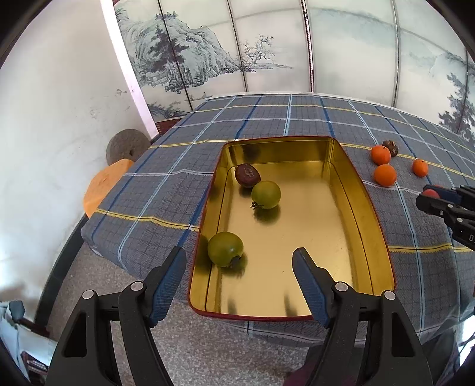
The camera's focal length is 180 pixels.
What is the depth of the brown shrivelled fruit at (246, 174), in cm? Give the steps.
Actual size: about 3.2 cm
Edges: (237, 182), (255, 168)
Size in the image = sqrt((255 - 237)^2 + (182 - 168)^2) = 23 px
Depth = focal length * actual size / size in the image = 180 * 3.2 / 23 = 25.0 cm
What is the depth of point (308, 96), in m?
0.52
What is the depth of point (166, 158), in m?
0.38
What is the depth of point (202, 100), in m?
1.26
